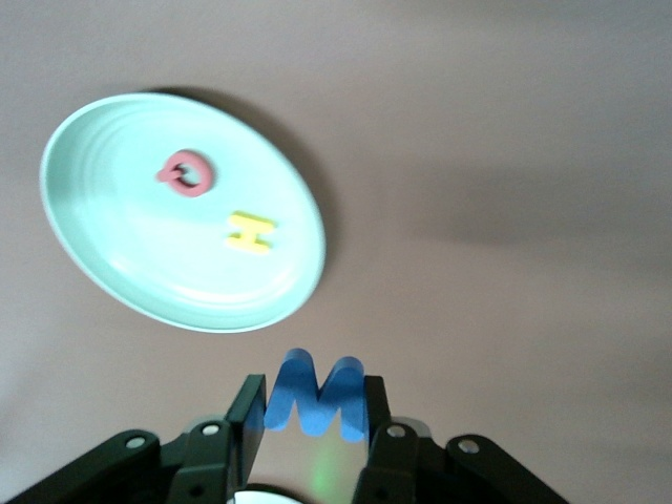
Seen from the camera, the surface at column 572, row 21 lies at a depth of 20.9 centimeters.
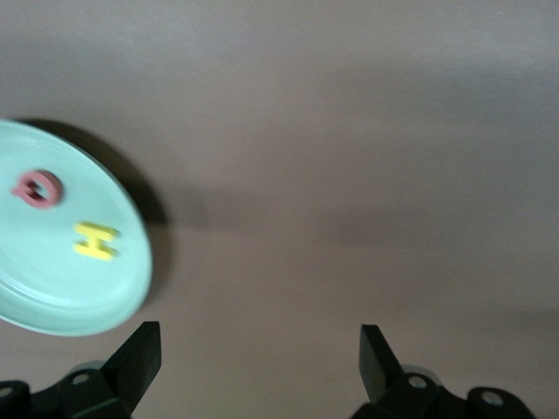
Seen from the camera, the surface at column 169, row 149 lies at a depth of 26.4 centimeters.
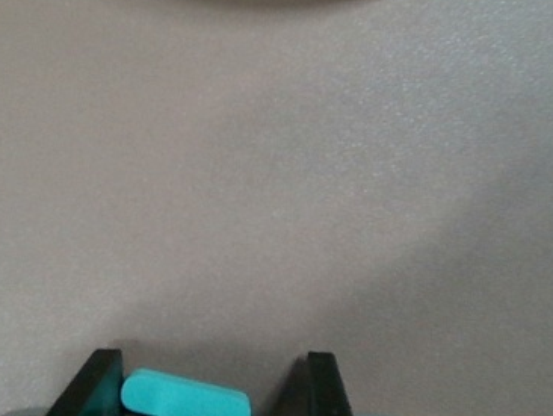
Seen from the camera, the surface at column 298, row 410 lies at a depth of 16.1 centimeters.
